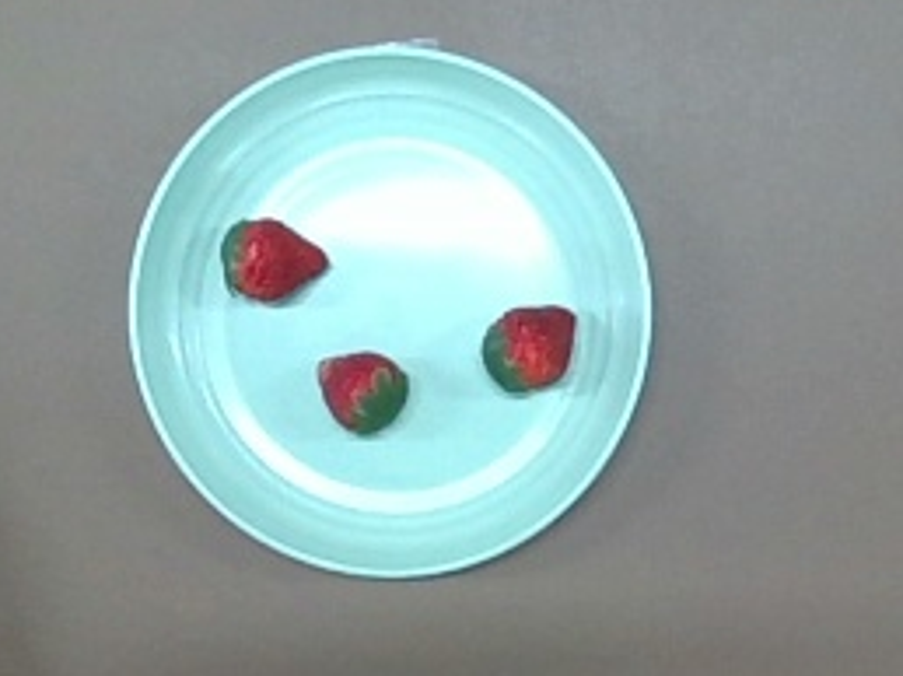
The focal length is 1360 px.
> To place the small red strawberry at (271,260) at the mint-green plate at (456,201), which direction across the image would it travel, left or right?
right
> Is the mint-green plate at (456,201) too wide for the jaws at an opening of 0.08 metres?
Yes
